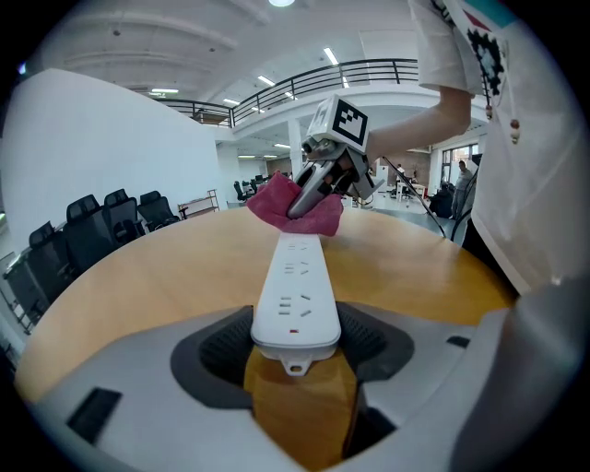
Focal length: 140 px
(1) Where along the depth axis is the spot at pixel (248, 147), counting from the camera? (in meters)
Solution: 4.88 m
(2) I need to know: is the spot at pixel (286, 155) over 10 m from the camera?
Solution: No
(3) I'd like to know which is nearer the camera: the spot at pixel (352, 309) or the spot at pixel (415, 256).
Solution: The spot at pixel (352, 309)
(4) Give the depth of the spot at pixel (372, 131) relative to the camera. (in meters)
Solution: 0.17 m
